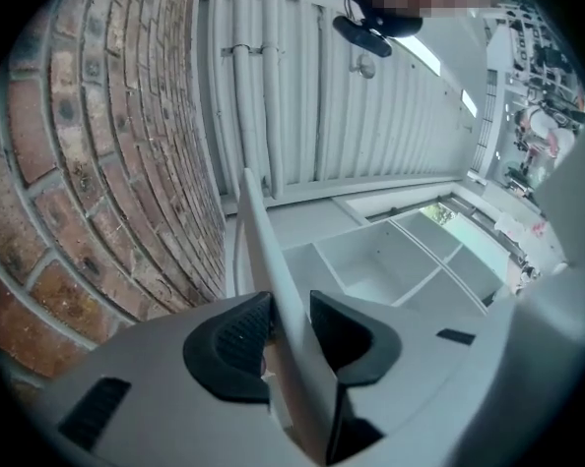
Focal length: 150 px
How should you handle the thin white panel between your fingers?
Grip its edge firmly but gently, and move it slowly so it doesn't knock against anything nearby.
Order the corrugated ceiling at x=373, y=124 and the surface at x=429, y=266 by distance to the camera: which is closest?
surface at x=429, y=266
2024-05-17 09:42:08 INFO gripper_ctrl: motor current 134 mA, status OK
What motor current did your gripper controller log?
134 mA
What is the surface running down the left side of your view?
It's a brick wall with pale mortar between the bricks.
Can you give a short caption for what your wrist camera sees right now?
Gripper holding a white panel's edge
